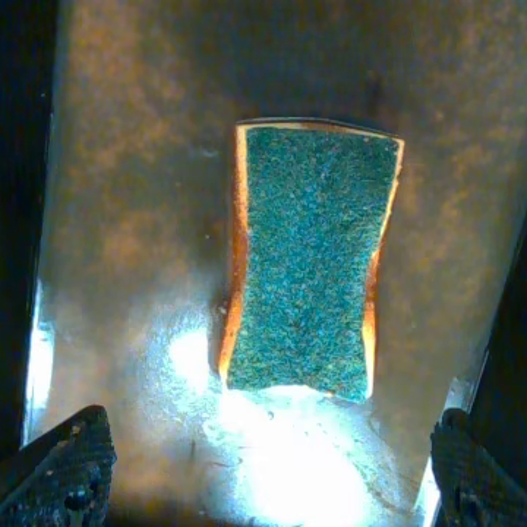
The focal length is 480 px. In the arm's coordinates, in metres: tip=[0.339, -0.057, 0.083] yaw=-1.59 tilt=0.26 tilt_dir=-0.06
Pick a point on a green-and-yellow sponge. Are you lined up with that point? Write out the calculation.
Green-and-yellow sponge: pixel (305, 256)
Spot straight below the gripper: (268, 331)
Error right in the image ≈ 0.012 m
Error up in the image ≈ 0.024 m
Image right, in the arm's axes = (cos(yaw), sin(yaw)) = (cos(-1.59), sin(-1.59)) = (-0.019, -1.000)
Image up, in the arm's axes = (-sin(yaw), cos(yaw)) = (1.000, -0.019)
Move = error right · image right + error up · image up = 0.012 · (-0.019, -1.000) + 0.024 · (1.000, -0.019) = (0.024, -0.012) m
New position = tip + move = (0.339, -0.057) + (0.024, -0.012) = (0.363, -0.069) m
Length of the move = √(0.024² + (-0.012)²) = 0.027 m
Lined up (within 0.02 m)? 0.027 ≥ 0.02, so no
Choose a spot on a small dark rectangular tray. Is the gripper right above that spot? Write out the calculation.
Small dark rectangular tray: pixel (125, 220)
Spot straight below the gripper: (268, 331)
Error right in the image ≈ -0.053 m
Error up in the image ≈ 0.032 m
Image right, in the arm's axes = (cos(yaw), sin(yaw)) = (cos(-1.59), sin(-1.59)) = (-0.019, -1.000)
Image up, in the arm's axes = (-sin(yaw), cos(yaw)) = (1.000, -0.019)
Move = error right · image right + error up · image up = -0.053 · (-0.019, -1.000) + 0.032 · (1.000, -0.019) = (0.033, 0.052) m
New position = tip + move = (0.339, -0.057) + (0.033, 0.052) = (0.372, -0.005) m
Length of the move = √(0.033² + 0.052²) = 0.062 m
Lined up (within 0.02 m)? 0.062 ≥ 0.02, so no
